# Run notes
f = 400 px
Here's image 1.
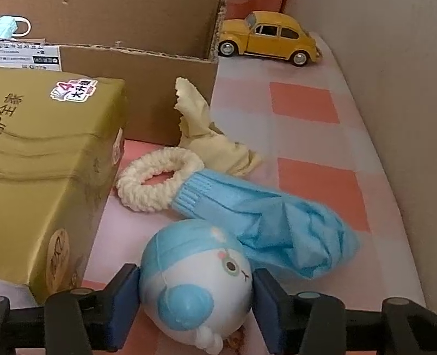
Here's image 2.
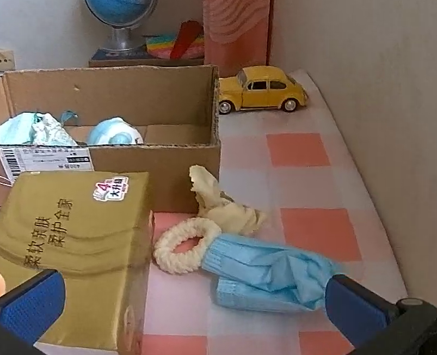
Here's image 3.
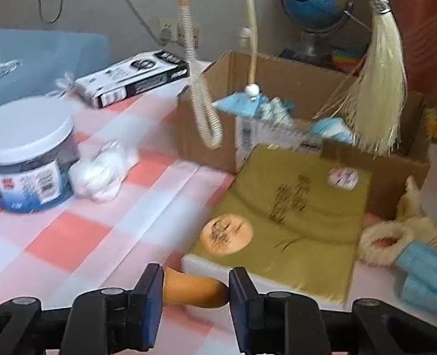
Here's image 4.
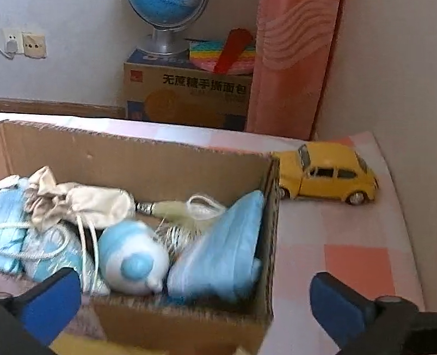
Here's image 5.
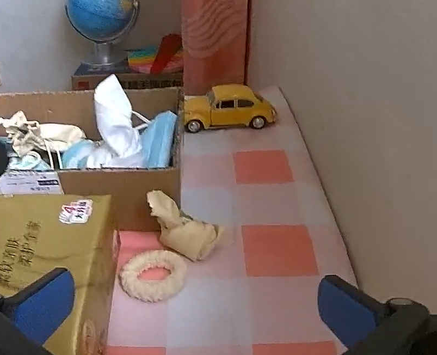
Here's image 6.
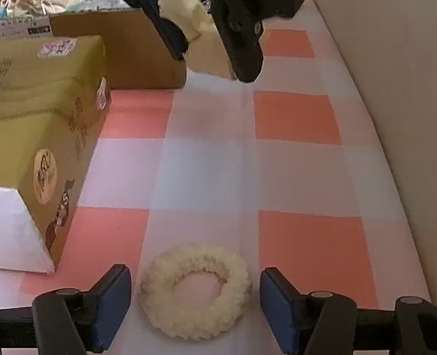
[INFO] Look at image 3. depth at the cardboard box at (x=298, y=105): 45.1 cm
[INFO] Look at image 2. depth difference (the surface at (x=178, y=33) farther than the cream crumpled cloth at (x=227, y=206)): 90.1 cm
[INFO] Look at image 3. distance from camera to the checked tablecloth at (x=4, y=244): 30.3 cm
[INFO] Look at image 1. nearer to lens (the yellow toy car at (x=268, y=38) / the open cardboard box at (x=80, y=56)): the open cardboard box
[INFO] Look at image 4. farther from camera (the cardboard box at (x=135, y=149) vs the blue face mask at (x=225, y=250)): the cardboard box
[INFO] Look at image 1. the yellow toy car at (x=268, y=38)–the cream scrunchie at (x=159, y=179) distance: 22.7 cm
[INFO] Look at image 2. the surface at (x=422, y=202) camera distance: 25.1 cm
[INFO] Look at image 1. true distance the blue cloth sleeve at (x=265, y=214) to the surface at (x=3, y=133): 11.9 cm
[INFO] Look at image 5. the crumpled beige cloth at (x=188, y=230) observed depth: 29.3 cm
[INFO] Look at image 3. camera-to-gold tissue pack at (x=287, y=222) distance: 24.5 cm
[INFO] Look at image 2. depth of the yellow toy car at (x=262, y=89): 44.0 cm
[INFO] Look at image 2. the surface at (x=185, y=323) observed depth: 23.8 cm
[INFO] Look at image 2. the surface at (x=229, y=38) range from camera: 85.4 cm
